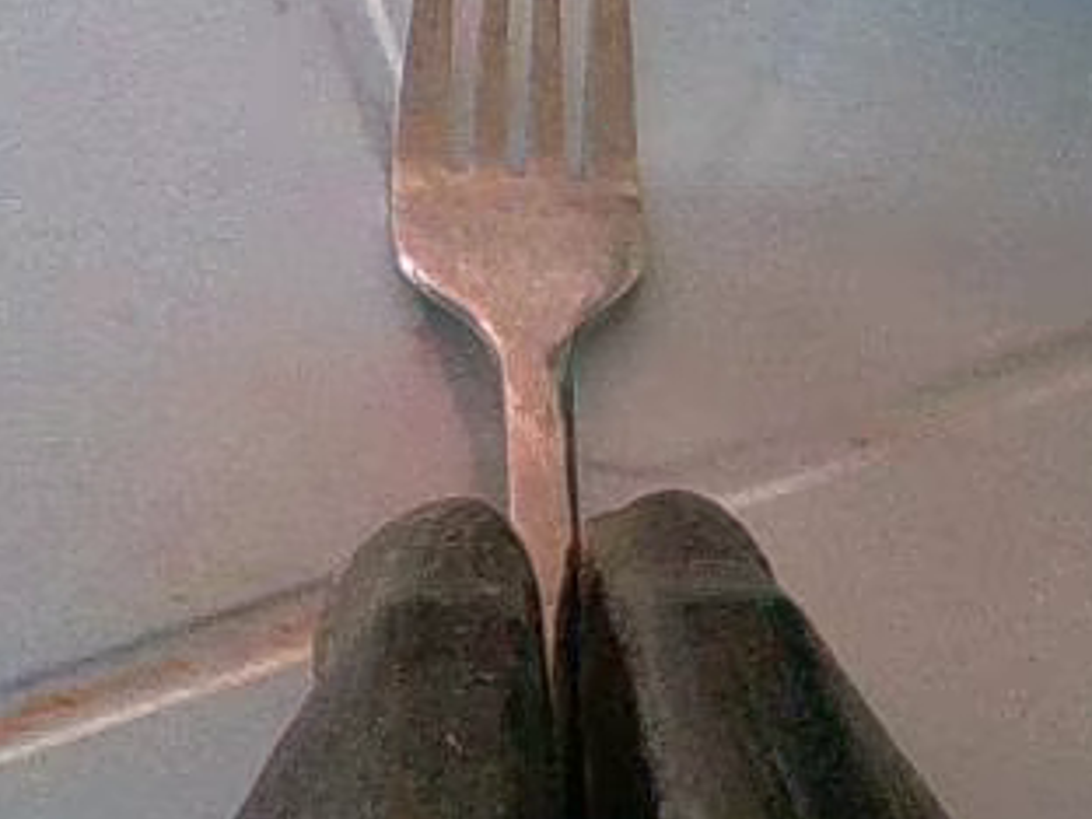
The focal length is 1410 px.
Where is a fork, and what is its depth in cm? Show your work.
Location: (526, 246)
Endpoints: (393, 229), (642, 229)
Apparent span = 642 - 393 = 249 px
Actual span: about 2.3 cm
Depth = focal length * actual span / apparent span = 1410 * 2.3 / 249 = 13.0 cm
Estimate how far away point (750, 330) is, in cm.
13.0
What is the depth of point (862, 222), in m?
0.140
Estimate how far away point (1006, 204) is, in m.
0.145
